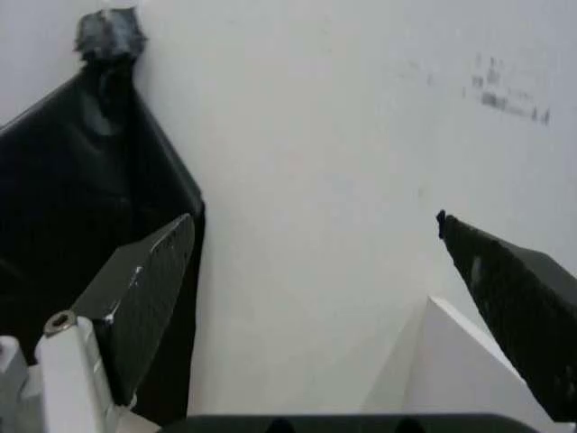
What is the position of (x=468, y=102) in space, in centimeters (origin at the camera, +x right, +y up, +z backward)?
(26.5, 12.8, -41.9)

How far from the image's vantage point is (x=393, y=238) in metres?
0.439

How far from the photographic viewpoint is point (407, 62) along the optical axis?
0.409 metres

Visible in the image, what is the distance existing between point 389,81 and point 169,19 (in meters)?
0.308

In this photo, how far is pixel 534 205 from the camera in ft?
1.442

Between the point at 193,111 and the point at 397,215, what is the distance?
314 mm

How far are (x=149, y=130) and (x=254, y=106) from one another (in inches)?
5.53

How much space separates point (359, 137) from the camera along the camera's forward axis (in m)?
0.419

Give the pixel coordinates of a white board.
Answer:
(451, 371)

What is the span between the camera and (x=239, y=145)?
413 mm

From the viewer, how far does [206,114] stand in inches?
16.00

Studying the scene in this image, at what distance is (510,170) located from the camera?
0.432m

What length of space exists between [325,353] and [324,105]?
0.279m

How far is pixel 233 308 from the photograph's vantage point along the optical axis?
443 millimetres

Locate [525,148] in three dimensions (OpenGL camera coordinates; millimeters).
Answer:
(356, 80, -429)
